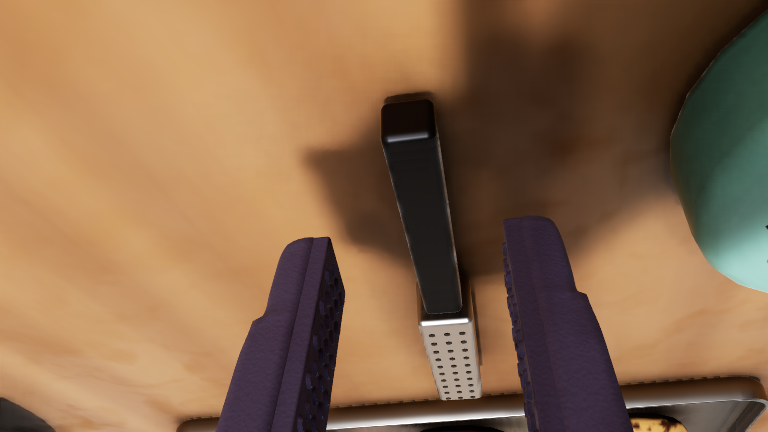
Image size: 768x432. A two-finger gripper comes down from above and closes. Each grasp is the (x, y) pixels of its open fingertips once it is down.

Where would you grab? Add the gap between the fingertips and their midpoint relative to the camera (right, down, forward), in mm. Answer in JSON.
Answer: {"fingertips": [[379, 282], [503, 271]], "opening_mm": 40, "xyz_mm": [18, 20, 198]}

